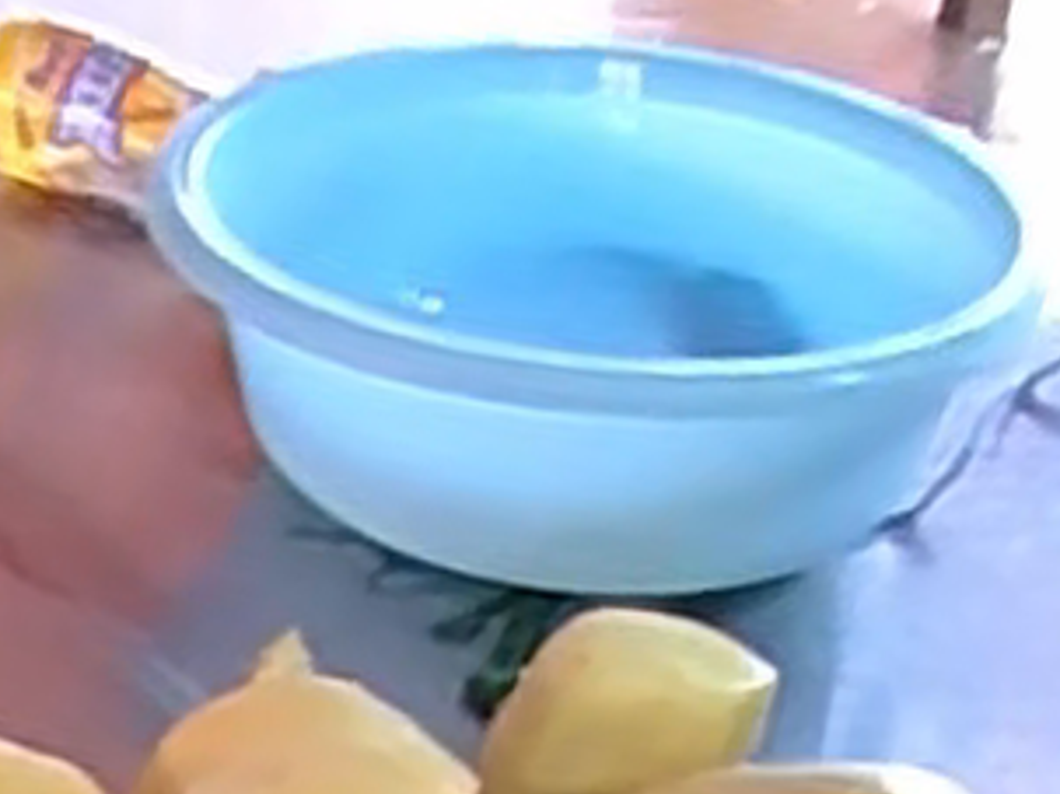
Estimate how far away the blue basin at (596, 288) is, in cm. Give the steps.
Edge pixels: (166, 260), (1037, 260)
Physical size ≈ 27.5 cm
Size in pixels = 1037 − 166 = 871 px
Focal length ≈ 2700 px
Distance from the camera = focal length × physical size ÷ size in pixels = 2700 × 27.5 ÷ 871 = 85.2 cm
